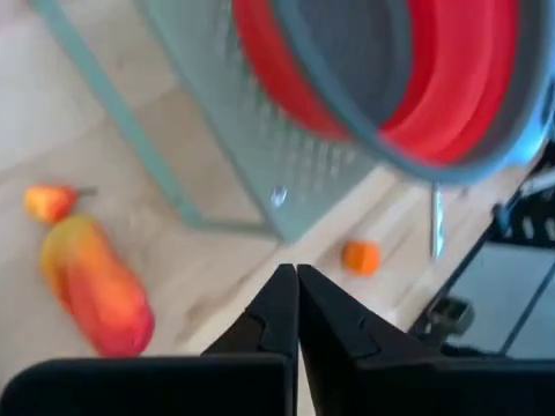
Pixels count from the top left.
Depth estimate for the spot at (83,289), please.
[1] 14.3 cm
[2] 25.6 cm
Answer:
2
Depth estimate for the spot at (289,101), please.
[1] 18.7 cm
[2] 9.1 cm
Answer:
1
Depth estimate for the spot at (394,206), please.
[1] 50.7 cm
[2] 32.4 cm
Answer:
1
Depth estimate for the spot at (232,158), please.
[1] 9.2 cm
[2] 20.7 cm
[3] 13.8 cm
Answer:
2
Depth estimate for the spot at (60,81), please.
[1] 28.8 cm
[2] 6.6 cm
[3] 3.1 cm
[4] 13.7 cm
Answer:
1
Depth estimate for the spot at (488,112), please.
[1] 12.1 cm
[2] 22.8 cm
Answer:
2
